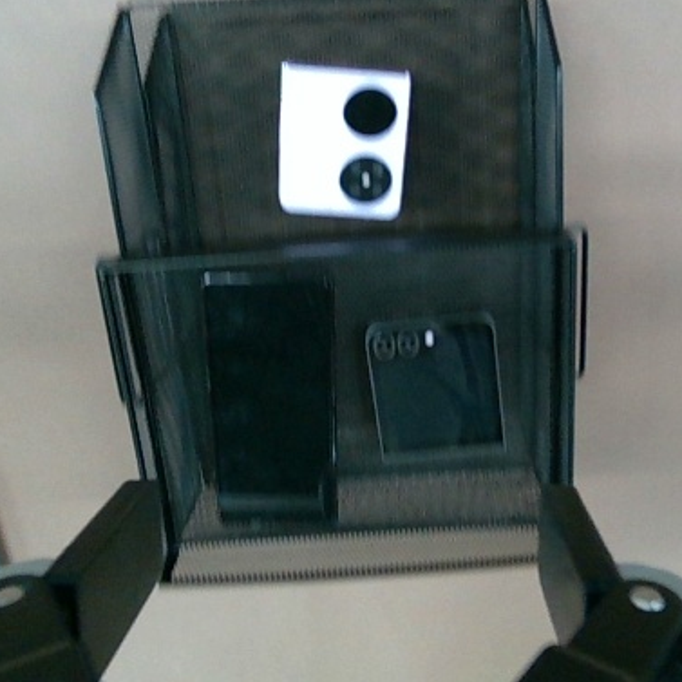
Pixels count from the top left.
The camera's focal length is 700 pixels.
| width (the phone at [266, 321]) | 7 cm |
| sensor-to-phone at [266, 321] distance | 39 cm |
